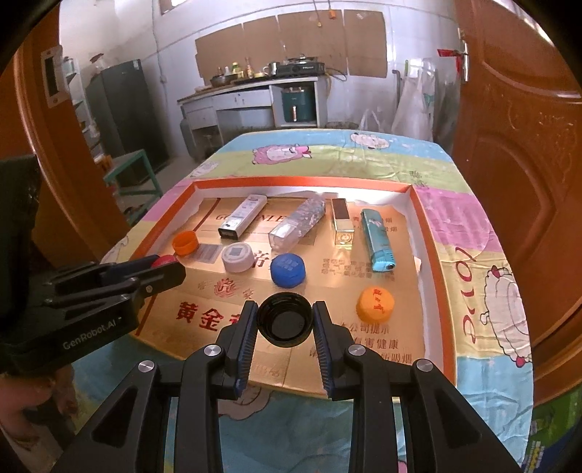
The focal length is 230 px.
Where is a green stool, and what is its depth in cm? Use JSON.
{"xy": [150, 171], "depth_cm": 133.0}
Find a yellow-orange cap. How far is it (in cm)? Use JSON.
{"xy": [375, 305], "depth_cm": 15.5}
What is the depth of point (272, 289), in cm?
18.9
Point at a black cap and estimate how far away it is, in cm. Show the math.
Location: (285, 324)
Opposite edges: (285, 291), (285, 348)
Span in pixels = 348 - 291 = 57 px
True span ≈ 3.1 cm
Depth = focal length · true span / span in pixels = 230 · 3.1 / 57 = 12.5 cm
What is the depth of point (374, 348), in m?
0.144
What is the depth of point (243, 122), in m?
1.796
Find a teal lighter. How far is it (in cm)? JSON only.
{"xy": [377, 239], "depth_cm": 20.0}
